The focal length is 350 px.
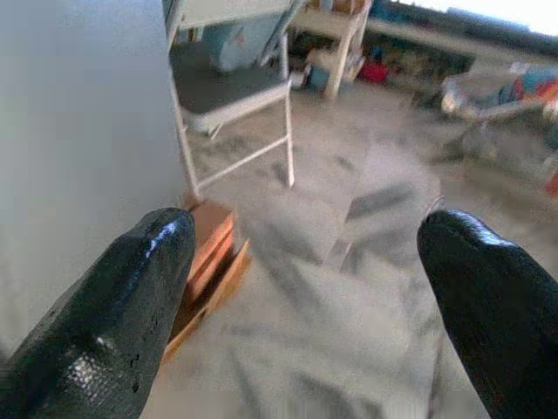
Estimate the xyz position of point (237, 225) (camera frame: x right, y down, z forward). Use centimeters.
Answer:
(-13.3, 6.3, 114.6)

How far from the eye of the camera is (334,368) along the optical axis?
2.809 ft

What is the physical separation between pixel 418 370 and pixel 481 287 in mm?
940

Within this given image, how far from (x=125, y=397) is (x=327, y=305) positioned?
3.112ft

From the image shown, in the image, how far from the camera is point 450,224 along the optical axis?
0.290 ft

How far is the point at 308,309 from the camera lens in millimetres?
956

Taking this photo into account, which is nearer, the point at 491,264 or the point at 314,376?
the point at 491,264

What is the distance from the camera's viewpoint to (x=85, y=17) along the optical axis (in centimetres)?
41.4

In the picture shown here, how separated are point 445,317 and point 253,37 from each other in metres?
0.996

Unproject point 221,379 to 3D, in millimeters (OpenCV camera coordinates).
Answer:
(-133, 397, 813)

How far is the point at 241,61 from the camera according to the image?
101.7 centimetres

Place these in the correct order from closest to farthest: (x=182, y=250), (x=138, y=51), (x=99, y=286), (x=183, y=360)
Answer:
(x=99, y=286) < (x=182, y=250) < (x=138, y=51) < (x=183, y=360)

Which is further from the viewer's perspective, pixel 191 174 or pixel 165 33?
pixel 191 174

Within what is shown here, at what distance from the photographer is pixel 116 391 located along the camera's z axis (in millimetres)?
61

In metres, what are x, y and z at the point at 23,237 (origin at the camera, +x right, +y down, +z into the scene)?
(-0.305, 0.038, 0.424)

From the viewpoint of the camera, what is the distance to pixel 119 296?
0.061 m

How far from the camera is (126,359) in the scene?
0.203 ft

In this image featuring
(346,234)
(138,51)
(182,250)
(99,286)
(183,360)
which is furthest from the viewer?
(346,234)

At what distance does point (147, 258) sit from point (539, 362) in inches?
2.91

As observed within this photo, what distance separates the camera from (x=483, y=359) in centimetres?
7.5

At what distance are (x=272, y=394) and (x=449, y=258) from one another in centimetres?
83.1

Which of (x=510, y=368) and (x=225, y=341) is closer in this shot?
(x=510, y=368)

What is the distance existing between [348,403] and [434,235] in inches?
33.50
